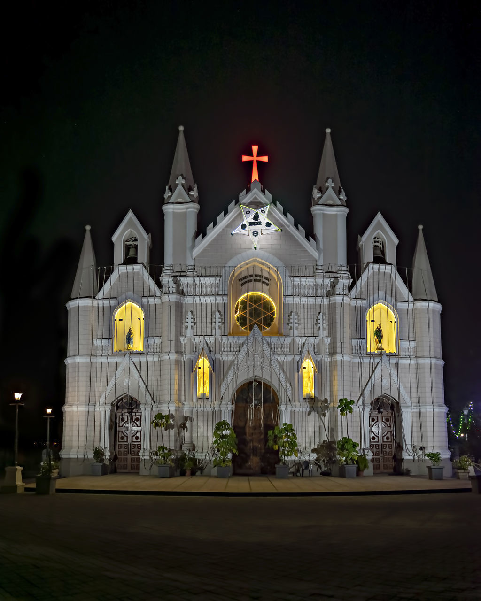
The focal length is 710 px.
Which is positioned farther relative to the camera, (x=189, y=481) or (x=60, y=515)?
(x=189, y=481)

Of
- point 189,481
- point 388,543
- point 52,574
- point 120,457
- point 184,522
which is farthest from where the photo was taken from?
point 120,457

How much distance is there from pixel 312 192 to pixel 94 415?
1902 centimetres

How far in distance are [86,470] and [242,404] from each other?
9.60m

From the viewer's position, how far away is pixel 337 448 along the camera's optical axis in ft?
128

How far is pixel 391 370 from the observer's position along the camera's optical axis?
42.0 metres

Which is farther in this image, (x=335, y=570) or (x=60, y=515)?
(x=60, y=515)

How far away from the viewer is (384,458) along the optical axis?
1640 inches

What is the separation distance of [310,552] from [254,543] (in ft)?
5.66

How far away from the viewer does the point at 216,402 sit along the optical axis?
40719 millimetres

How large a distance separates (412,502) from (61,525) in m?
13.4

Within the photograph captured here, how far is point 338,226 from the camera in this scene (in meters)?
43.5

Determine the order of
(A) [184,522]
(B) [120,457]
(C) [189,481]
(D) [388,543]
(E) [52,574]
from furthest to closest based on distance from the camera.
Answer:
(B) [120,457] → (C) [189,481] → (A) [184,522] → (D) [388,543] → (E) [52,574]

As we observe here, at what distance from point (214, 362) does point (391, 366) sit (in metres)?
10.4

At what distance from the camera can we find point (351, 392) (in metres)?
40.8

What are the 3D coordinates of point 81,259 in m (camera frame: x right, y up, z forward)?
(-9.90, 2.55, 44.31)

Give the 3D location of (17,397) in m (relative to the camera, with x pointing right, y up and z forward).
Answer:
(-10.04, -4.39, 32.16)

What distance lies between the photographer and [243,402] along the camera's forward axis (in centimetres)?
4125

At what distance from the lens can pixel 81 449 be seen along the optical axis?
4128cm

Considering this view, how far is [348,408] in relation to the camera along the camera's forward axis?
38.8 meters

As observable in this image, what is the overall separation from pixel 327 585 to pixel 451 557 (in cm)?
368

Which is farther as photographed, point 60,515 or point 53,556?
point 60,515

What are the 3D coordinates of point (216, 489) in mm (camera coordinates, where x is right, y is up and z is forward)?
(-1041, -8135, 30703)
